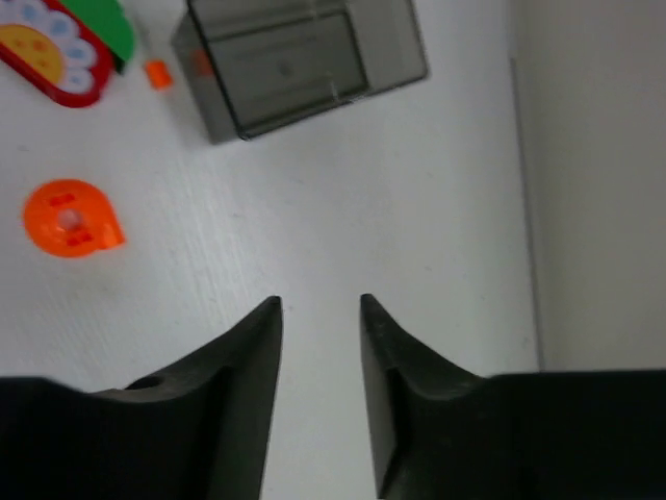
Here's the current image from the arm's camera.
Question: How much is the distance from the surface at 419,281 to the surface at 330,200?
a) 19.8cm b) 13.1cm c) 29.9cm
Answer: b) 13.1cm

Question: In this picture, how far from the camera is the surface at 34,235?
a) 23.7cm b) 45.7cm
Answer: a) 23.7cm

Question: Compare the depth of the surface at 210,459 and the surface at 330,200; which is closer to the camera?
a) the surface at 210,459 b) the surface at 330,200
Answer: a) the surface at 210,459

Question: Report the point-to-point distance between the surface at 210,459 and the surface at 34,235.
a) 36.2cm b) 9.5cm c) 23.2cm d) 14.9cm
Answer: c) 23.2cm

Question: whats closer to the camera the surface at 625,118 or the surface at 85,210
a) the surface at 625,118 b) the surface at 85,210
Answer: b) the surface at 85,210

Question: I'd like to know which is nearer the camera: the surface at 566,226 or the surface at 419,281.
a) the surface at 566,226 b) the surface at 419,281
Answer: b) the surface at 419,281

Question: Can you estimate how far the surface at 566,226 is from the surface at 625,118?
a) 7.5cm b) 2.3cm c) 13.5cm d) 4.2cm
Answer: c) 13.5cm

